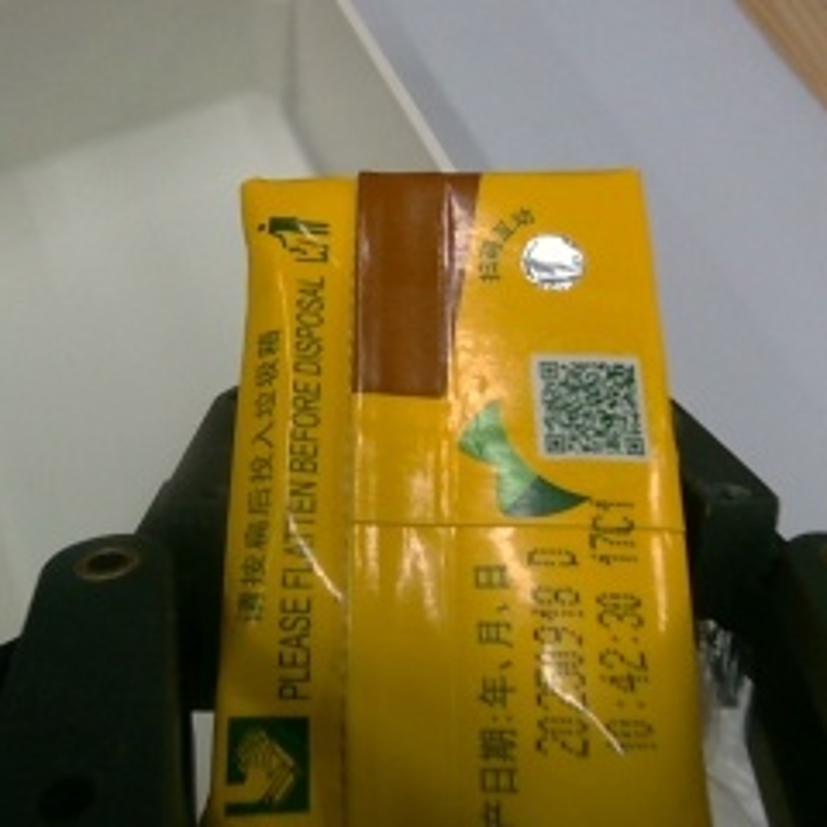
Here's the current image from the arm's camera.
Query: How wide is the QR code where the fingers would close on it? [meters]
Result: 0.011
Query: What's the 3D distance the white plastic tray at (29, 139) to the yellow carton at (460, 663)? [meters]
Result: 0.329
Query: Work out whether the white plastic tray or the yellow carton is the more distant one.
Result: white plastic tray
